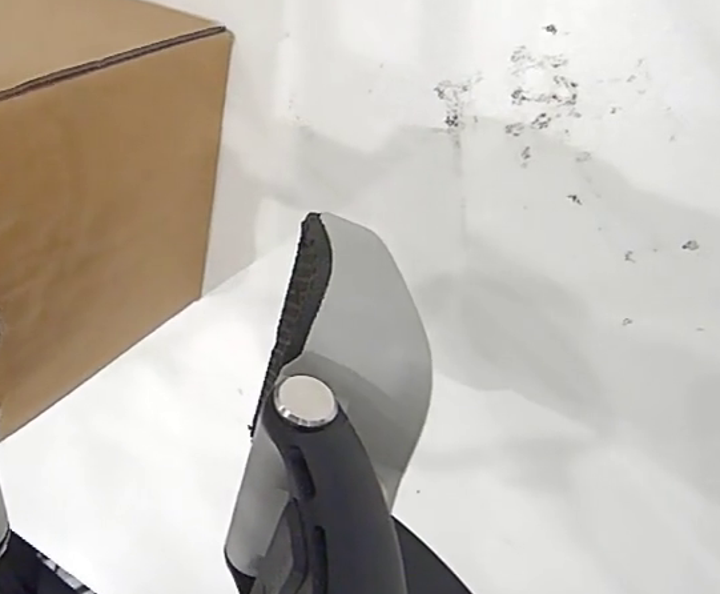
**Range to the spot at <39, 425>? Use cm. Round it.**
I'd say 29 centimeters.

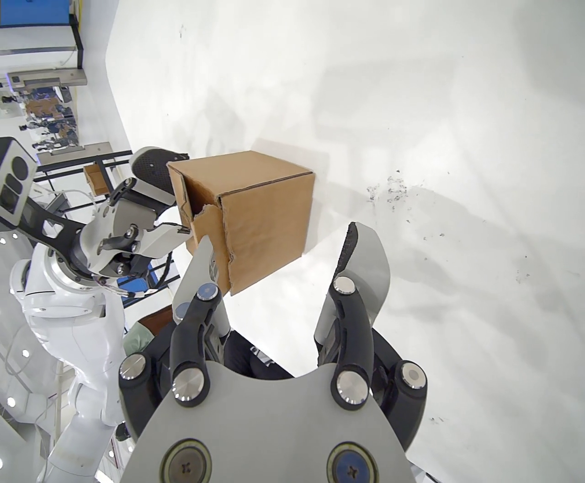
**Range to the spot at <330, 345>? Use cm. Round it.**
I'd say 7 centimeters.

